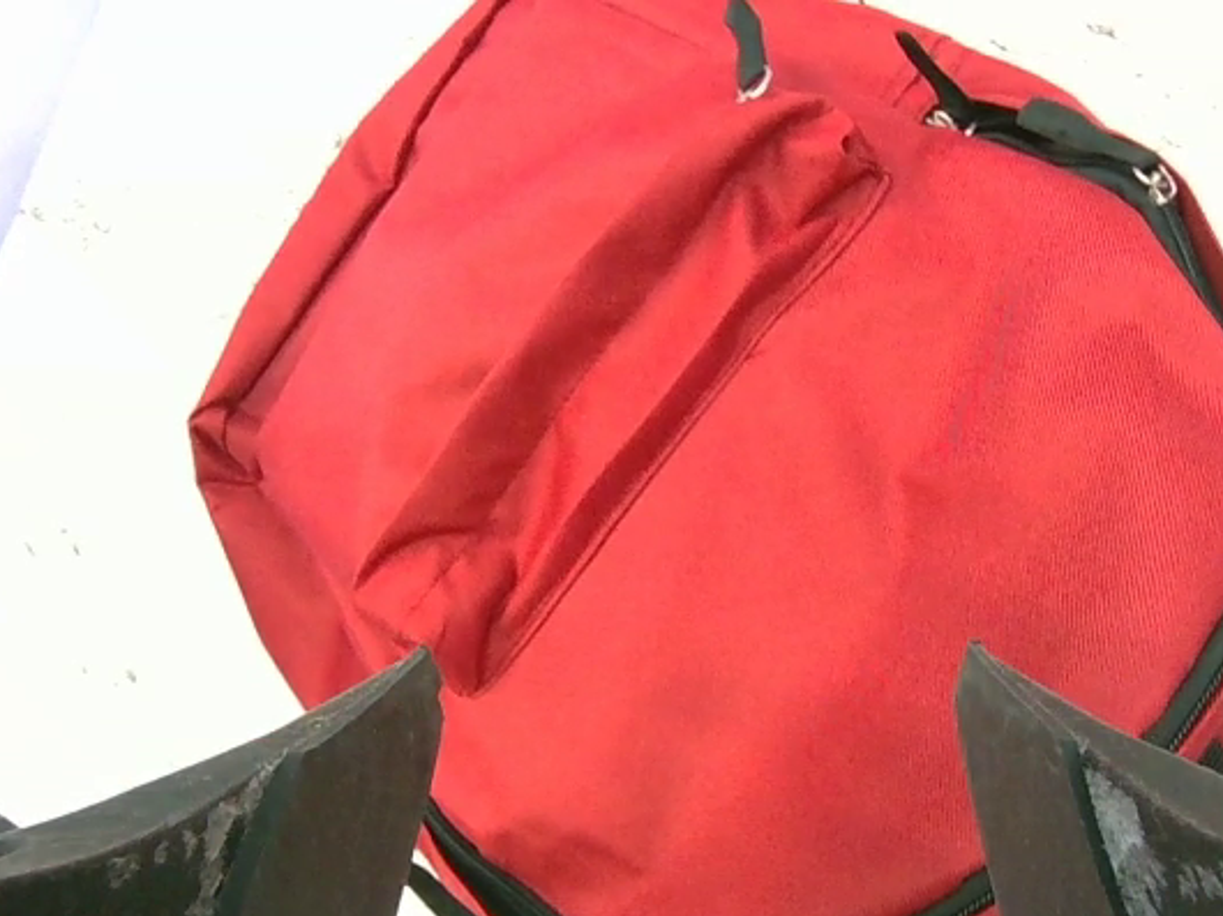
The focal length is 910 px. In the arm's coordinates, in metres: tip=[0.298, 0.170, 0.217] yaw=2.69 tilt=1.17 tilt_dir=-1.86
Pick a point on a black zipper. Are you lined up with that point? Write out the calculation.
Black zipper: pixel (1083, 148)
Spot straight below the gripper: (868, 729)
Offset right in the image ≈ 0.076 m
Offset up in the image ≈ 0.169 m
Image right, in the arm's axes = (cos(yaw), sin(yaw)) = (cos(2.69), sin(2.69)) = (-0.900, 0.436)
Image up, in the arm's axes = (-sin(yaw), cos(yaw)) = (-0.436, -0.900)
Move = offset right × image right + offset up × image up = 0.076 × (-0.900, 0.436) + 0.169 × (-0.436, -0.900) = (-0.142, -0.119) m
Target = tip + move = (0.298, 0.170) + (-0.142, -0.119) = (0.156, 0.051) m
Distance to move = √((-0.142)² + (-0.119)²) = 0.185 m
Lined up (within 0.02 m)? 0.185 ≥ 0.02, so no
